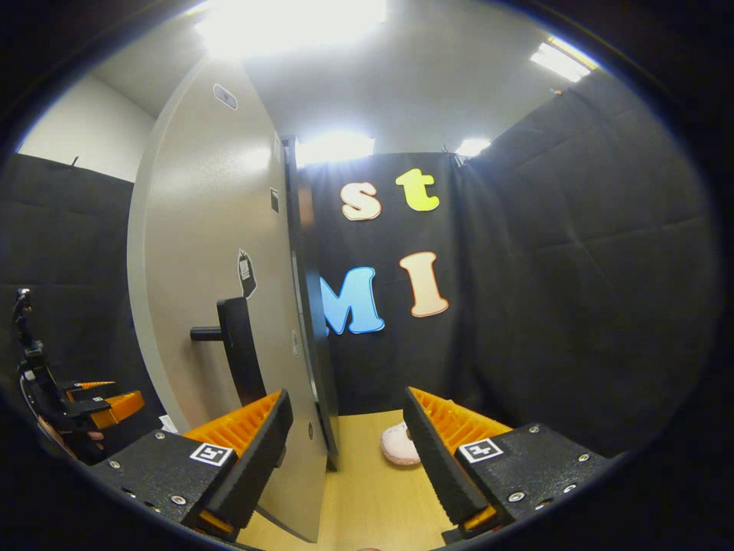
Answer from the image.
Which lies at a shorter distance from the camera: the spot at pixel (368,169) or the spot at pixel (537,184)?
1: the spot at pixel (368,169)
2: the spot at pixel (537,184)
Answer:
2
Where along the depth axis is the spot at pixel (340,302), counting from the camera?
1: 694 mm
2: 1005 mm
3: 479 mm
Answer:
2
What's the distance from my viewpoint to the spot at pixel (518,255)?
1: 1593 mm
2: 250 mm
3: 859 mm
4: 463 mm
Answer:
3
